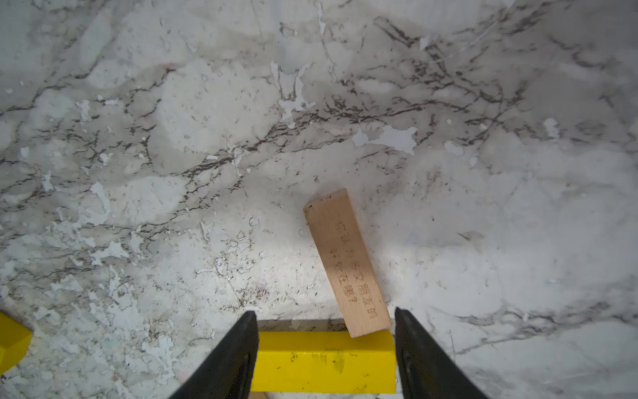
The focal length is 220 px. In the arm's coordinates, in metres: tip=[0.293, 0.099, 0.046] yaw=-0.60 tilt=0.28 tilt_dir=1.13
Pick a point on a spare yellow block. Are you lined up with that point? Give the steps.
Spare yellow block: pixel (324, 363)
Where the gripper would land: (325, 274)
Error right in the picture ~ 0.001 m
Error up in the picture ~ -0.047 m
Picture right, in the arm's axes = (cos(yaw), sin(yaw)) = (cos(-0.60), sin(-0.60)) = (0.825, -0.565)
Picture up, in the arm's axes = (-sin(yaw), cos(yaw)) = (0.565, 0.825)
Move = error right * picture right + error up * picture up = 0.001 * (0.825, -0.565) + (-0.047) * (0.565, 0.825) = (-0.026, -0.039) m
Goal = tip + move = (0.293, 0.099) + (-0.026, -0.039) = (0.267, 0.060) m
Distance to move = sqrt((-0.026)**2 + (-0.039)**2) = 0.047 m
Lined up (within 0.02 m)? 0.047 >= 0.02, so no
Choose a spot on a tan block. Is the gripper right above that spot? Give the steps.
Tan block: pixel (349, 263)
Where the gripper would land: (325, 274)
Error right in the picture ~ 0.013 m
Error up in the picture ~ 0.014 m
Picture right, in the arm's axes = (cos(yaw), sin(yaw)) = (cos(-0.60), sin(-0.60)) = (0.825, -0.565)
Picture up, in the arm's axes = (-sin(yaw), cos(yaw)) = (0.565, 0.825)
Move = error right * picture right + error up * picture up = 0.013 * (0.825, -0.565) + 0.014 * (0.565, 0.825) = (0.019, 0.004) m
Goal = tip + move = (0.293, 0.099) + (0.019, 0.004) = (0.312, 0.103) m
Distance to move = sqrt(0.019**2 + 0.004**2) = 0.019 m
Lined up (within 0.02 m)? 0.019 < 0.02, so yes
